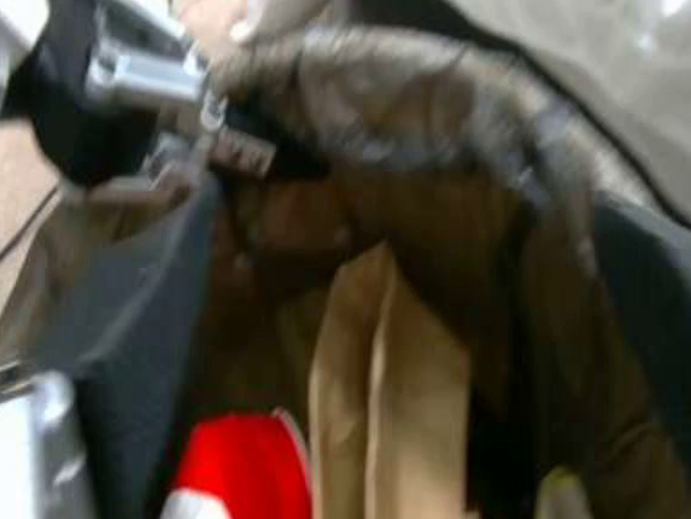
- the point at [399, 58] depth (from camera): 216 mm.
- further back: the point at [281, 123] or the point at [679, 205]: The point at [679, 205].
- the point at [392, 162] / the point at [564, 24] distance: 180 mm.
